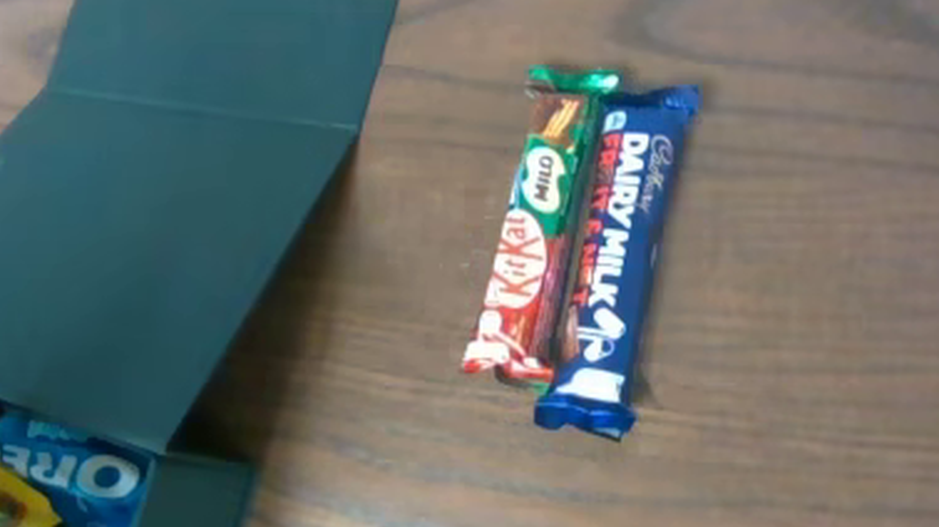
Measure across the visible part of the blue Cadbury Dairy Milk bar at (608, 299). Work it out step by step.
Actual size ≈ 13.9 cm
Opposite edges: (582, 427), (651, 94)
Size in pixels = √((651 - 582)² + (427 - 94)²) = 340 px
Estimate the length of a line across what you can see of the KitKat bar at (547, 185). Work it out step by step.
Actual size ≈ 13.4 cm
Opposite edges: (505, 377), (573, 72)
Size in pixels = √((573 - 505)² + (377 - 72)²) = 312 px
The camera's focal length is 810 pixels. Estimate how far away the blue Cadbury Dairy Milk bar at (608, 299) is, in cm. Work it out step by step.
Depth = focal length · actual size / size in pixels = 810 · 13.9 / 340 = 33.1 cm
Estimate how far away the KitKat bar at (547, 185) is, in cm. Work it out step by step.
Depth = focal length · actual size / size in pixels = 810 · 13.4 / 312 = 34.8 cm
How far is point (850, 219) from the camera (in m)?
0.309
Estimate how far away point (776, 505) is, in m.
0.300
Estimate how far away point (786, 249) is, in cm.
31.5
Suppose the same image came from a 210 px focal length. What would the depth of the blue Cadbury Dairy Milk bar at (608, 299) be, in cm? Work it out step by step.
Depth = focal length · actual size / size in pixels = 210 · 13.9 / 340 = 8.6 cm
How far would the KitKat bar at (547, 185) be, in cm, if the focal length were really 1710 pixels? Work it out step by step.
Depth = focal length · actual size / size in pixels = 1710 · 13.4 / 312 = 73.4 cm
